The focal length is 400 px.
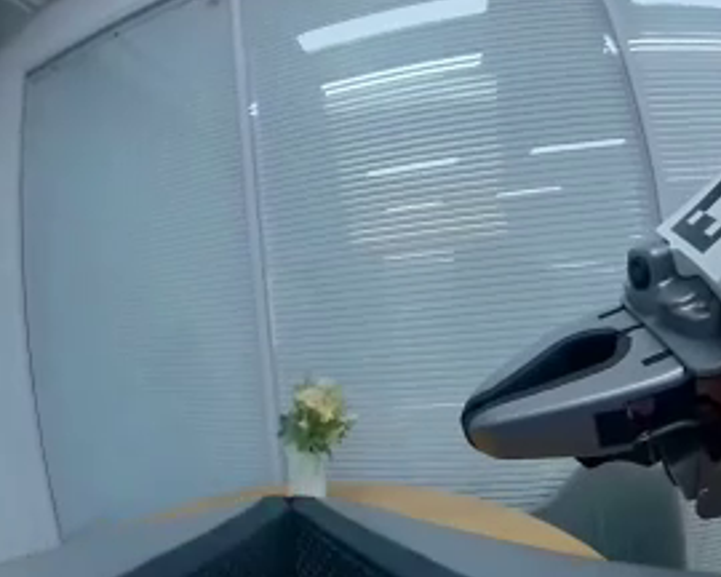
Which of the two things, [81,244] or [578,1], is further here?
[81,244]

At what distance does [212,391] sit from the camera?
1.18m

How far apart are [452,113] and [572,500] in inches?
41.85

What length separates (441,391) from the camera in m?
1.06

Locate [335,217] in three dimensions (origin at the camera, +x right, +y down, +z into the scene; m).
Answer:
(-0.069, -0.199, 1.124)

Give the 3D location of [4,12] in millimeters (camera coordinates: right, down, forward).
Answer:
(-1817, -1536, 1395)

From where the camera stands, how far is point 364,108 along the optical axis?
3.659 feet

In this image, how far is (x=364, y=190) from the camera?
111.2 cm

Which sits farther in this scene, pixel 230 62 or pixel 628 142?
pixel 230 62

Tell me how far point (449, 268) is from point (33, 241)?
160.3cm

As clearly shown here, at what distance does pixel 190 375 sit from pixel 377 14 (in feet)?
4.17

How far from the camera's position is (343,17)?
113.1cm

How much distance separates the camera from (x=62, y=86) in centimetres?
132.3

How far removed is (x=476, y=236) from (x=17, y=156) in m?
1.86

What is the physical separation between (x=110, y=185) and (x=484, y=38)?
4.319 ft

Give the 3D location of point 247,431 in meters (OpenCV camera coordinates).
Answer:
(-0.339, 0.441, 1.153)

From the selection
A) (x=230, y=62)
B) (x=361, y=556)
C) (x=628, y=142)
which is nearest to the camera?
(x=361, y=556)

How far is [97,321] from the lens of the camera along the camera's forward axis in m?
1.26

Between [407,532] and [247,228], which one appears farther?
[247,228]

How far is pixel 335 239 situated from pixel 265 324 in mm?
318

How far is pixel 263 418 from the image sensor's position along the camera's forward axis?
45.12 inches

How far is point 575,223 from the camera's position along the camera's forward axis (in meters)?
1.02

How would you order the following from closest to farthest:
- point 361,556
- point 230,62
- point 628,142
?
point 361,556
point 628,142
point 230,62
